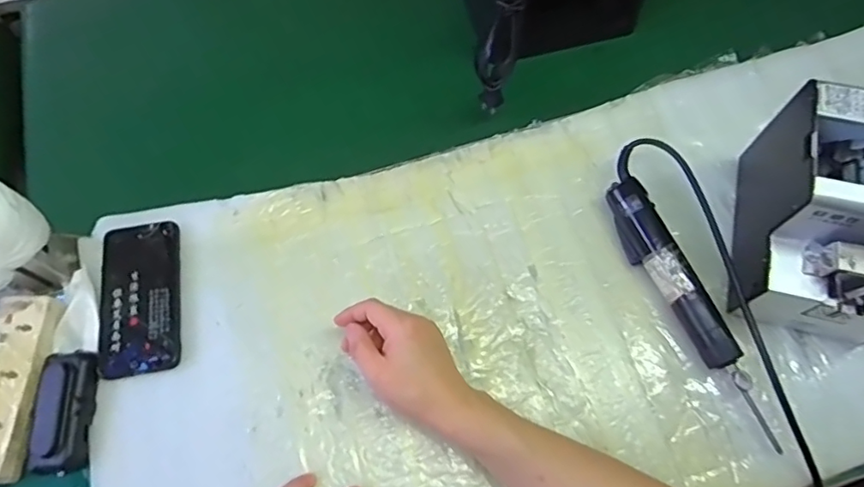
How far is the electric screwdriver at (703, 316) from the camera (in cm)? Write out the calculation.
Opposite edges: (615, 183), (779, 454)
True size across the line of sight ≈ 30.0 cm
Size in the image = √((779 - 615)² + (454 - 183)²) = 317 px
Focal length ≈ 580 px
Distance from the camera = focal length × true size / size in the image = 580 × 30.0 / 317 = 54.9 cm
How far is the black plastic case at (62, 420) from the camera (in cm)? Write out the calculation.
Opposite edges: (72, 352), (54, 474)
True size across the line of sight ≈ 11.2 cm
Size in the image = √((72 - 54)² + (474 - 352)²) = 123 px
Distance from the camera = focal length × true size / size in the image = 580 × 11.2 / 123 = 52.8 cm
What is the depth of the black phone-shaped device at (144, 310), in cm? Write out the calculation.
Opposite edges: (140, 225), (140, 374)
True size across the line of sight ≈ 14.9 cm
Size in the image = 374 - 225 = 149 px
Distance from the camera = focal length × true size / size in the image = 580 × 14.9 / 149 = 58.0 cm
